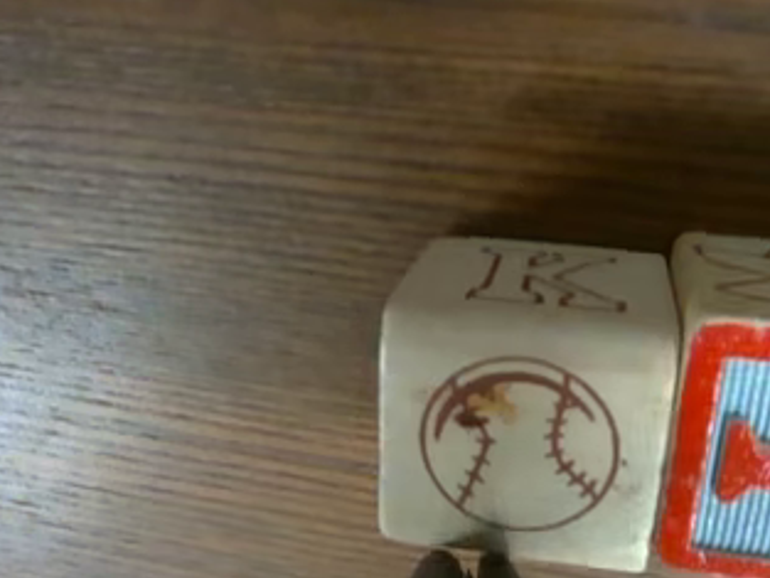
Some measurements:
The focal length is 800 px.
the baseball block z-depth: 8.4 cm
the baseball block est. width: 3.0 cm
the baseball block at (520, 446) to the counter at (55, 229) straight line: 8.1 cm
